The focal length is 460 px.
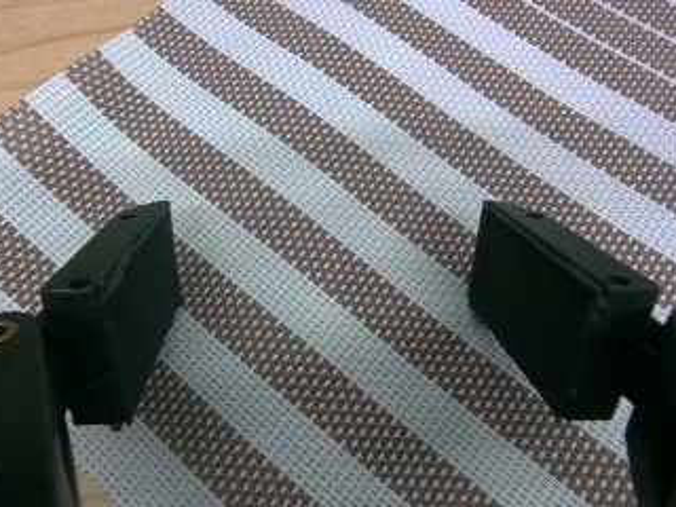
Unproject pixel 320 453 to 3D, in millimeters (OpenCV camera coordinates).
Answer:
(-4, 42, 97)

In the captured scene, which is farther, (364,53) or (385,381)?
(364,53)

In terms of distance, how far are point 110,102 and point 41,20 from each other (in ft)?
0.13

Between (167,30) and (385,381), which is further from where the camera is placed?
(167,30)

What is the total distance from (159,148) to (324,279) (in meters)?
0.06

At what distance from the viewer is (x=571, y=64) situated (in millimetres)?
135

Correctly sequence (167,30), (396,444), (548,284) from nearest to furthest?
(548,284)
(396,444)
(167,30)

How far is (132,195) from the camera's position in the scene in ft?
0.36

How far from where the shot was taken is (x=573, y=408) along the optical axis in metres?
0.07

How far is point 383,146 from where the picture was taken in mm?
122

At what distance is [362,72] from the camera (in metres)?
0.13

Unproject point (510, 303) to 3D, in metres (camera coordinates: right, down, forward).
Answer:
(0.031, 0.009, 0.085)

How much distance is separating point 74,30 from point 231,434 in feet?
0.40

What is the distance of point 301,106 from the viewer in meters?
0.12

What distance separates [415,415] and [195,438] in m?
0.05

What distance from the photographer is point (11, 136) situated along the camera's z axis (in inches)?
4.41

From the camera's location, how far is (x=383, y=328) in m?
0.11

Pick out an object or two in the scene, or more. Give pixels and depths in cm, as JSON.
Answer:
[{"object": "striped mat", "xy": [400, 159], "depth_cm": 12.1}]
